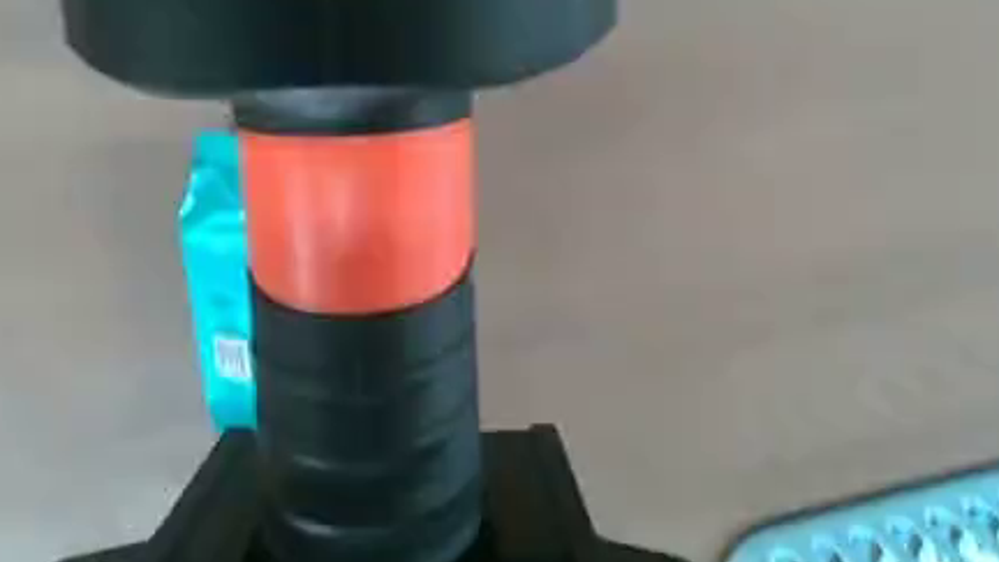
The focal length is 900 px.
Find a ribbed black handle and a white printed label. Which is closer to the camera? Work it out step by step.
Ribbed black handle: pixel (366, 398), depth ~ 9.9 cm
White printed label: pixel (227, 352), depth ~ 31.8 cm
Compare the depths: 9.9 < 31.8
Closer: ribbed black handle
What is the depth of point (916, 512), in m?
0.419
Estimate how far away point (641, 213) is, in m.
0.369
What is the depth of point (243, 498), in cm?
11.8
